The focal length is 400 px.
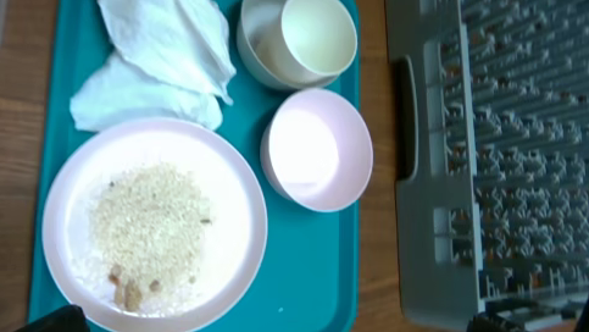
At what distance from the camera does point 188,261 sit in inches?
13.80

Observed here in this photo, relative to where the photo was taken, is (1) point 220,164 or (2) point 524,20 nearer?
(1) point 220,164

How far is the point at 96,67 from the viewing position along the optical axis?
34.1 centimetres

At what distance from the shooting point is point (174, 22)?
1.130 feet

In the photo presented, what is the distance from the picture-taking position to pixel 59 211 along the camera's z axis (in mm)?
303

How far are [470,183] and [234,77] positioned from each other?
0.26m

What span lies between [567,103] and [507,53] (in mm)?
119

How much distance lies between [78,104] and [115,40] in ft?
0.20

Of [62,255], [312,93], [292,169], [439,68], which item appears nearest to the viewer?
[62,255]

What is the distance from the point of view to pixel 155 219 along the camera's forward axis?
1.115 feet

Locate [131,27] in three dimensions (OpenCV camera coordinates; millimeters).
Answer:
(-137, -115, 330)

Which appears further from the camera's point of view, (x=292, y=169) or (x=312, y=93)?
(x=292, y=169)

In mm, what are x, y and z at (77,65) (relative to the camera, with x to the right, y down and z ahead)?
(-185, -86, 333)

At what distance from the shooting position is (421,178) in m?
0.46

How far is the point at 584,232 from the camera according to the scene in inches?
23.53

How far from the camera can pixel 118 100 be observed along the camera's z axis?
0.34 m

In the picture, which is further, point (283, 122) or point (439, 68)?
point (439, 68)

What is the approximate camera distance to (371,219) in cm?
46.7

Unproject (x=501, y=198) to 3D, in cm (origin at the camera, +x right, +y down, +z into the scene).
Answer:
(27.4, 4.3, 53.3)

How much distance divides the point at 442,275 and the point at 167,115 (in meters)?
0.33

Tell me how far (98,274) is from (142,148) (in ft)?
0.36

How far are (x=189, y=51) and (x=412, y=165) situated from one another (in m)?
0.28

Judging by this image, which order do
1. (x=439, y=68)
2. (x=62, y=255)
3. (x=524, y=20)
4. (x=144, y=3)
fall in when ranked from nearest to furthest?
(x=62, y=255)
(x=144, y=3)
(x=439, y=68)
(x=524, y=20)
